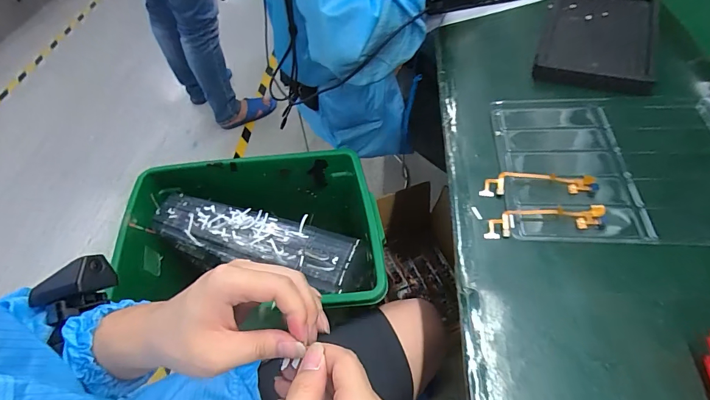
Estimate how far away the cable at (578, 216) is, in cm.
40.2
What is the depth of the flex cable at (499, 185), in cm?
43.1
